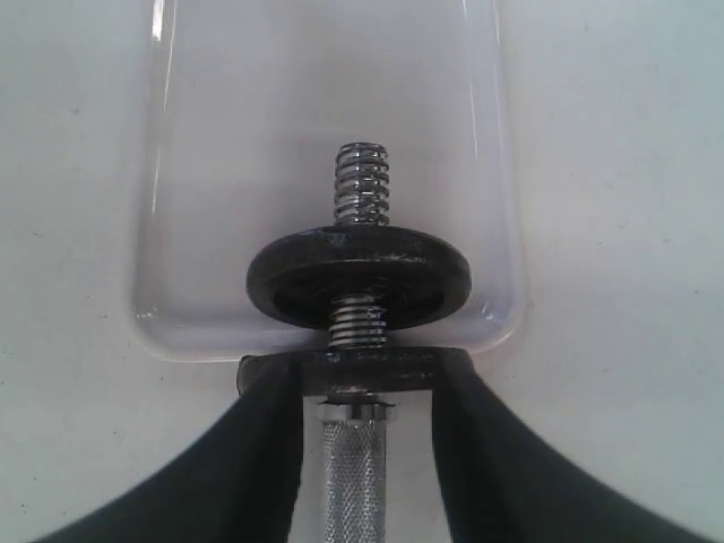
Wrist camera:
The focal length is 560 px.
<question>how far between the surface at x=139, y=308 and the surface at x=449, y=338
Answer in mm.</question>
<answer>134 millimeters</answer>
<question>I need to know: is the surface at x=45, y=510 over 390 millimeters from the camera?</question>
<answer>no</answer>
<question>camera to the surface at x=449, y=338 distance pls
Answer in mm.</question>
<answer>247 millimeters</answer>
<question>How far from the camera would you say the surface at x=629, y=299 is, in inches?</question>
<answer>10.2 inches</answer>
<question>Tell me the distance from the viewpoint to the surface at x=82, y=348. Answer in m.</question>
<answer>0.230 meters</answer>
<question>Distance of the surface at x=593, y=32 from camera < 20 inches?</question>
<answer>yes</answer>
